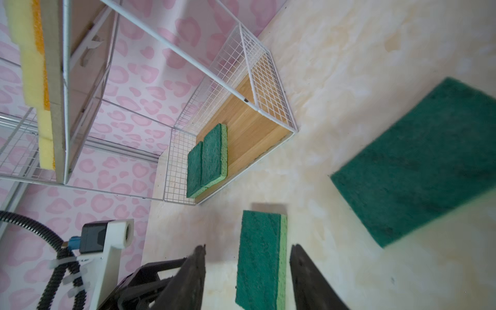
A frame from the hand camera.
**Question:** Dragging a cursor across the photo from the right edge to the left edge, which would it pass first, the green sponge seen at (214, 157) or the pale yellow sponge seen at (45, 144)?
**Answer:** The green sponge

**Question:** Suppose the camera were aimed squarely at the green sponge seen at (214, 157). Which way, right or left, should it pan to center the pale yellow sponge seen at (45, 144)?
**Answer:** Left

